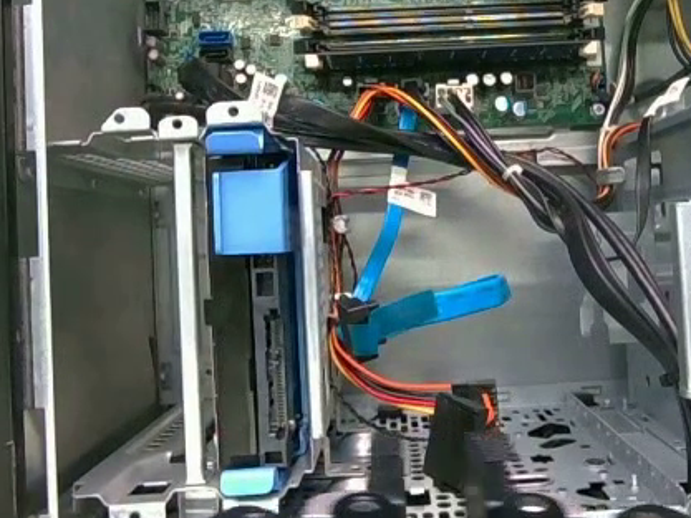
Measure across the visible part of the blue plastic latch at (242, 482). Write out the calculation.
Actual size ≈ 1.7 cm
Opposite edges: (221, 482), (279, 482)
Apparent size = 279 - 221 = 58 px
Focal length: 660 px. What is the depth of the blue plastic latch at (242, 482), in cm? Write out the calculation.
Distance = focal length * actual size / apparent size = 660 * 1.7 / 58 = 19.3 cm
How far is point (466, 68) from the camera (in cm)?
34.3
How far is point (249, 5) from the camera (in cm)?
35.0
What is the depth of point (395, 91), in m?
0.312
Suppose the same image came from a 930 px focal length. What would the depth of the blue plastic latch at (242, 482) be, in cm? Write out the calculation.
Distance = focal length * actual size / apparent size = 930 * 1.7 / 58 = 27.3 cm
